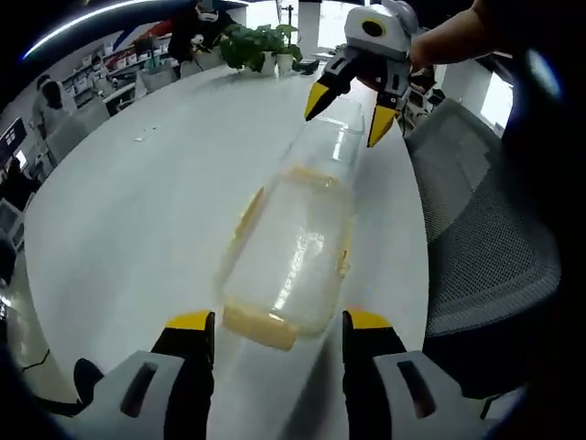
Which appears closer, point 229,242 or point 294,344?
point 294,344

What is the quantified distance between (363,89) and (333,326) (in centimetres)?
90.1

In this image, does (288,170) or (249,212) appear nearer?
(249,212)

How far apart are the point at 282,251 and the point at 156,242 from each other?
0.15 metres

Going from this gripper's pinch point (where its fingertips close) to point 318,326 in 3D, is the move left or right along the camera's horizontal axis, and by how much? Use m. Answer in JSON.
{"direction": "right", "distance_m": 0.028}

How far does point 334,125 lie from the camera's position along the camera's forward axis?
37.5cm

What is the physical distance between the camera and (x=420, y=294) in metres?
0.16

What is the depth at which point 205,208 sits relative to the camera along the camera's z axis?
0.22 meters

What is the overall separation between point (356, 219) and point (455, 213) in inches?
6.53

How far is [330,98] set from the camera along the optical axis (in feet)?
0.63

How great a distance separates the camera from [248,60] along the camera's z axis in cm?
59.9

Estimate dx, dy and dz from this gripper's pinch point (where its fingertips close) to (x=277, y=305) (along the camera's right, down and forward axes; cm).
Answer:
(-0.7, 2.2, 3.3)

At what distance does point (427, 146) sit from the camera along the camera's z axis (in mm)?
332

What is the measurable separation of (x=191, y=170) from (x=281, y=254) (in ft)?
0.63

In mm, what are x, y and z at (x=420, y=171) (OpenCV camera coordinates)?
(280, -106, 333)

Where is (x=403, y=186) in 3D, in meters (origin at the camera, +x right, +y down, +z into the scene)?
(0.179, -0.055, 0.262)

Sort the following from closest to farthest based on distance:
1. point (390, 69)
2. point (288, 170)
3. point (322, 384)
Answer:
1. point (322, 384)
2. point (390, 69)
3. point (288, 170)

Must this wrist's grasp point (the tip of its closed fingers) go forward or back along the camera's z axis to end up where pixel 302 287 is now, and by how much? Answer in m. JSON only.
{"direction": "forward", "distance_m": 0.044}

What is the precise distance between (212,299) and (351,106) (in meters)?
0.57

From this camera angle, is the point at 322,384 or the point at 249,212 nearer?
the point at 322,384

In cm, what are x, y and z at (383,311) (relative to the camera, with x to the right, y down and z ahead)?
(8.9, 8.4, 15.3)

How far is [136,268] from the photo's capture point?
0.17 m

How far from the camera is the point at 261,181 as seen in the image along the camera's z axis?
9.78 inches

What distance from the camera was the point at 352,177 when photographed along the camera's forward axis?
10.43 inches

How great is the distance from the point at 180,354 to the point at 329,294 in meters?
0.13

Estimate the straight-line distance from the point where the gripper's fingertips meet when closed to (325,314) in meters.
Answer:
0.05

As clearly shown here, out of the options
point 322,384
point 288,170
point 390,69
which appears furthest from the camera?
point 288,170
